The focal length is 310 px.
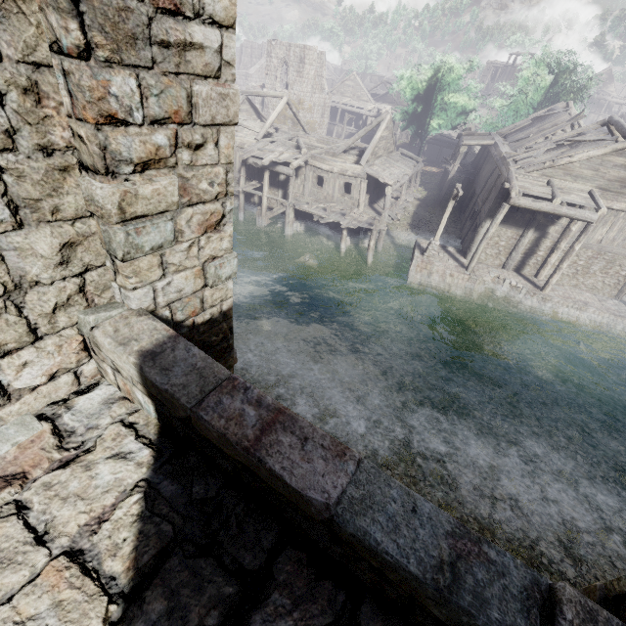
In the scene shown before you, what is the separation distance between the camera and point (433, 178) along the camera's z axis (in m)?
35.9

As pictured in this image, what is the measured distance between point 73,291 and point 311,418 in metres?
9.54

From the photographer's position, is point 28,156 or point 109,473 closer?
point 28,156

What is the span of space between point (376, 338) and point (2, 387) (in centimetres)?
1473

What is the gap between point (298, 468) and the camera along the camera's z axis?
210 cm

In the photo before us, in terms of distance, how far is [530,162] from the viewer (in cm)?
1858

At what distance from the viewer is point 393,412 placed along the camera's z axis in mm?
12250

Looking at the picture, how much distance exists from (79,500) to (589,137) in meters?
26.3

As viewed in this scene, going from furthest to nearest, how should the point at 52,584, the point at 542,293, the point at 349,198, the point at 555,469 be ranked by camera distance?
the point at 349,198 > the point at 542,293 > the point at 555,469 > the point at 52,584

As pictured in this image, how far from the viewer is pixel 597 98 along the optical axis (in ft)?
174

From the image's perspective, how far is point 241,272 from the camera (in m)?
20.1

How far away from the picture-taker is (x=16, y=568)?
2.05 metres

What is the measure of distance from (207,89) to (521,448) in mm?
14249

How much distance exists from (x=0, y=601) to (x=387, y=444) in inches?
405

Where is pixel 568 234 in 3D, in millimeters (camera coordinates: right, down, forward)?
(15782, -4858, 19312)

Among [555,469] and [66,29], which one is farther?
[555,469]

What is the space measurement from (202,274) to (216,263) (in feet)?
0.64

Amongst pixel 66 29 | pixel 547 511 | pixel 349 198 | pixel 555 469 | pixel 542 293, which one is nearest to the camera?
pixel 66 29

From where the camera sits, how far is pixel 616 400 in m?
14.6

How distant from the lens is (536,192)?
1764 cm

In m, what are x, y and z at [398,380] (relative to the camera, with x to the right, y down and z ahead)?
(3.78, 2.96, 13.83)

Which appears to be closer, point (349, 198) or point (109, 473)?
point (109, 473)

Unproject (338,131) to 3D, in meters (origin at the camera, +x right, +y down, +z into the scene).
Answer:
(4.08, -28.57, 49.28)
